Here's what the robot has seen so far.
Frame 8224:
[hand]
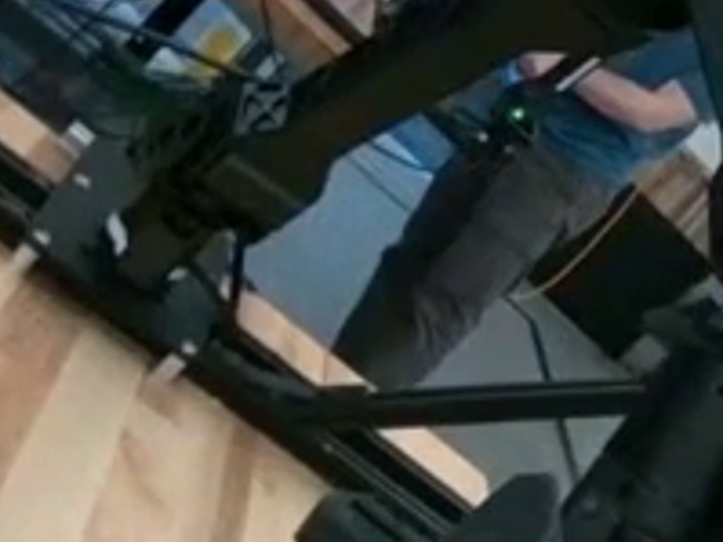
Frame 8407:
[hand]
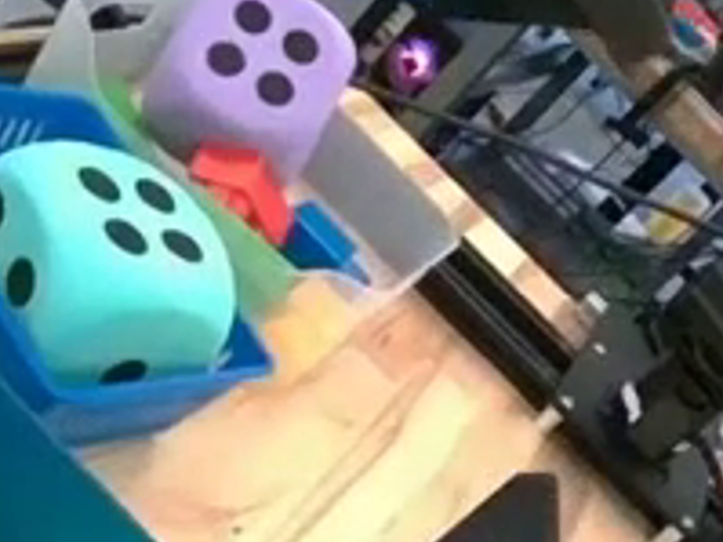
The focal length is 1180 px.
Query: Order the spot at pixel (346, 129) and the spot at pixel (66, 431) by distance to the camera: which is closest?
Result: spot at pixel (66, 431)
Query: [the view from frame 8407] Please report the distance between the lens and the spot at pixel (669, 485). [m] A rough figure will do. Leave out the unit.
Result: 0.72
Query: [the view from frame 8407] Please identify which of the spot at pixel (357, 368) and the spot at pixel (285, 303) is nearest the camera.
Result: spot at pixel (285, 303)
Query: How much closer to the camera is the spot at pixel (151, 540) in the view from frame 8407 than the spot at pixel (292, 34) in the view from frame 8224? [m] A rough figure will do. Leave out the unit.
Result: 1.58
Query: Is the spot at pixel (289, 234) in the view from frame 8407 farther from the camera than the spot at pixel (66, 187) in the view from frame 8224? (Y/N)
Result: N
